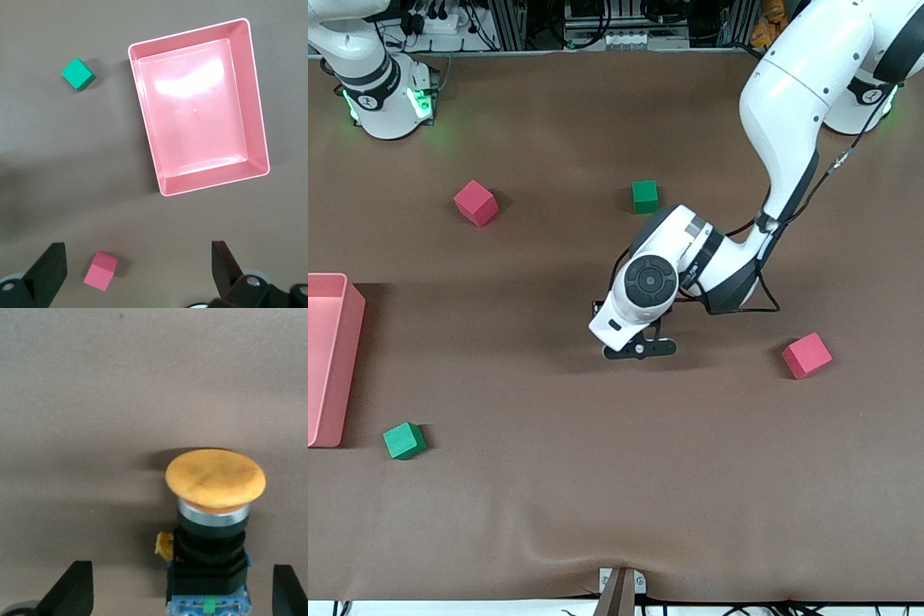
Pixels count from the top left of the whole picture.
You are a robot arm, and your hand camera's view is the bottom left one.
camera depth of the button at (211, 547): 0.146 metres
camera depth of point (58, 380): 0.152 metres
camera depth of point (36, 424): 0.160 metres
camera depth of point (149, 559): 0.184 metres
